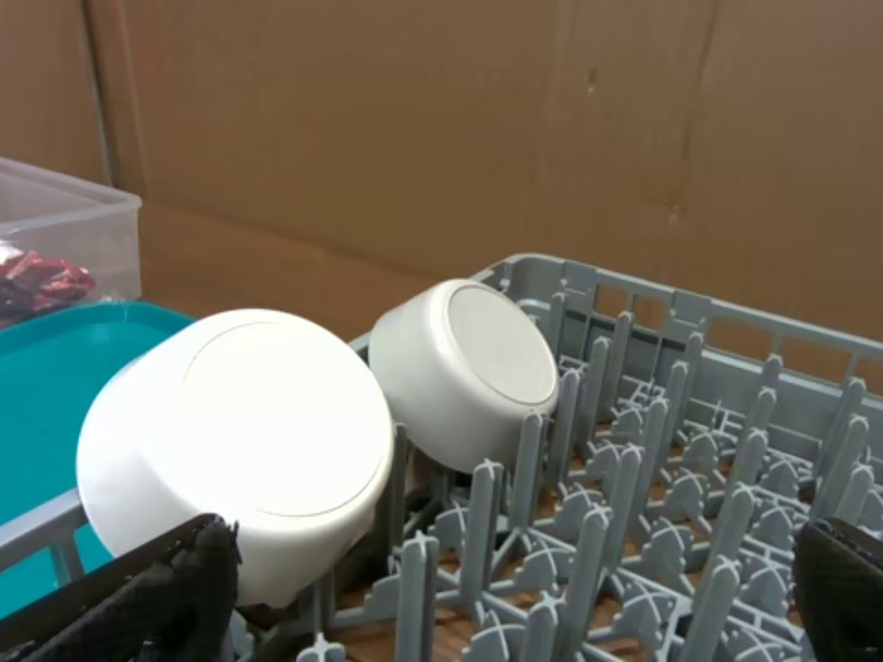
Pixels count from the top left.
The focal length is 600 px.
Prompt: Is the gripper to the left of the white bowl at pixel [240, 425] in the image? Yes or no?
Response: No

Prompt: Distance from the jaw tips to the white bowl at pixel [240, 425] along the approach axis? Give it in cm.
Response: About 11.4 centimeters

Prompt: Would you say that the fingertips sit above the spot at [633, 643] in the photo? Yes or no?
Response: Yes

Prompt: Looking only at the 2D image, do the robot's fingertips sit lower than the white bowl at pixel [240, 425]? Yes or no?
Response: Yes

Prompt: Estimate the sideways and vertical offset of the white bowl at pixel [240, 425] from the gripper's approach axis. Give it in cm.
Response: Left by 10.3 centimeters, then down by 5.4 centimeters

